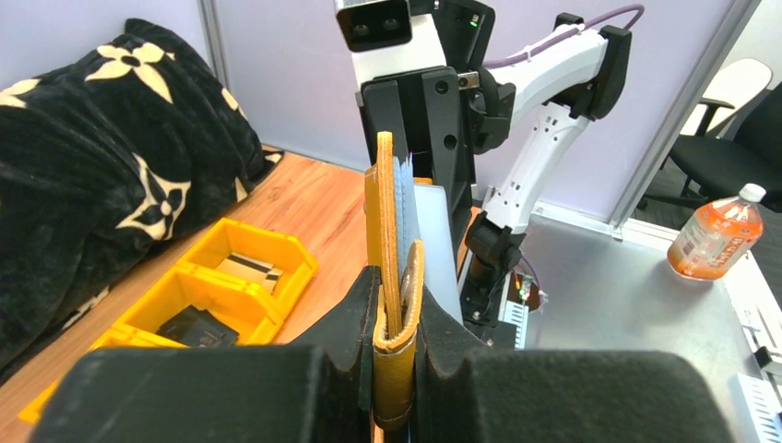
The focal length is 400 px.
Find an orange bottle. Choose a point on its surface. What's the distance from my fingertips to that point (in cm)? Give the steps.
Where the fingertips would meet: at (396, 275), depth ≈ 14.9 cm
Orange bottle: at (720, 233), depth ≈ 70.8 cm
Forward = object depth - fingertip depth = 70.8 - 14.9 = 55.9 cm
Right of the fingertips ≈ 58.1 cm
Down from the fingertips ≈ -0.5 cm
Total distance = √(forward² + right² + down²) = √(55.9² + 58.1² + (-0.5)²) = 80.6 cm
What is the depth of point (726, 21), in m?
0.627
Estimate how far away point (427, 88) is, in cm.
23.8
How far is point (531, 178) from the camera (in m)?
0.587
